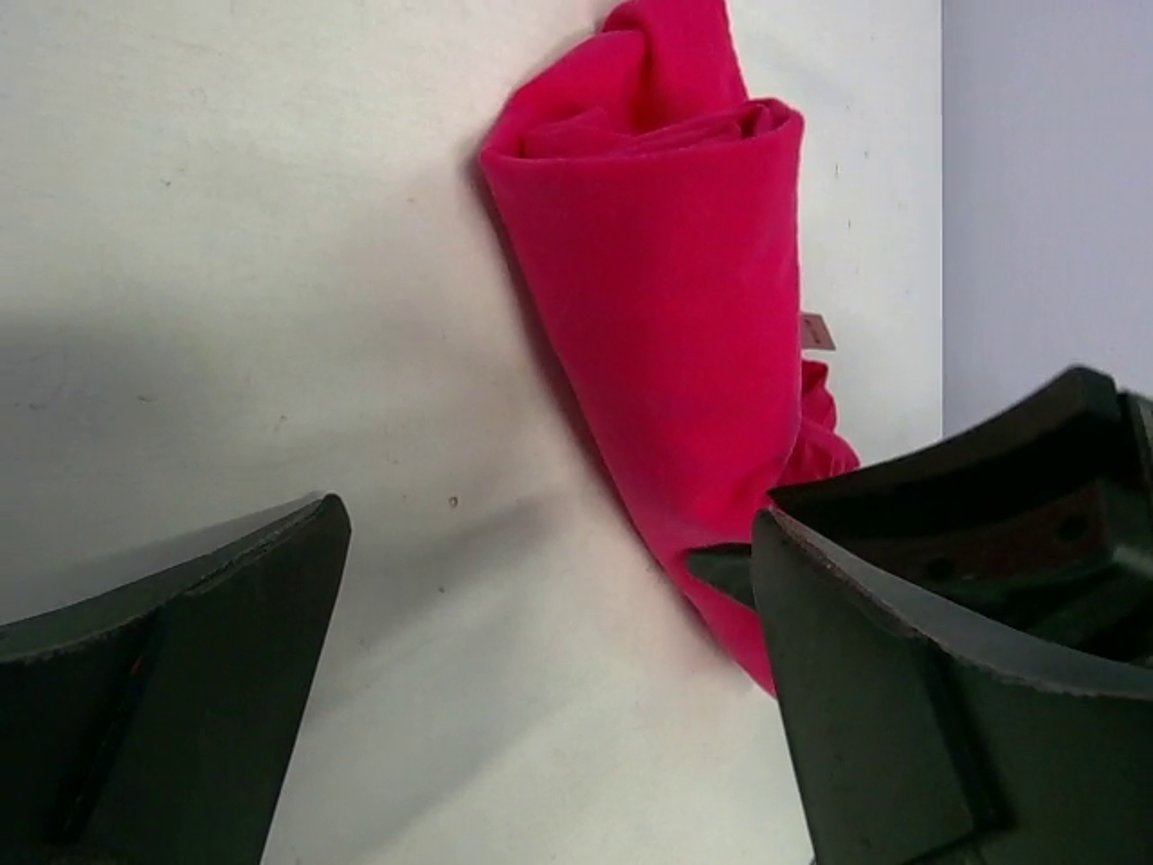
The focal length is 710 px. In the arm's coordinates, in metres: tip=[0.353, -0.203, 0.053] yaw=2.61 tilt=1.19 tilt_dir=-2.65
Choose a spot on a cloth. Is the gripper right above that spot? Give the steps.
Cloth: pixel (642, 181)
Spot straight below the gripper: (416, 510)
Gap right in the image ≈ 0.018 m
Gap up in the image ≈ 0.076 m
Image right, in the arm's axes = (cos(yaw), sin(yaw)) = (cos(2.61), sin(2.61)) = (-0.862, 0.507)
Image up, in the arm's axes = (-sin(yaw), cos(yaw)) = (-0.507, -0.862)
Move = gap right × image right + gap up × image up = 0.018 × (-0.862, 0.507) + 0.076 × (-0.507, -0.862) = (-0.054, -0.056) m
Target = tip + move = (0.353, -0.203) + (-0.054, -0.056) = (0.299, -0.259) m
Distance to move = √((-0.054)² + (-0.056)²) = 0.078 m
Lined up (within 0.02 m)? 0.078 ≥ 0.02, so no
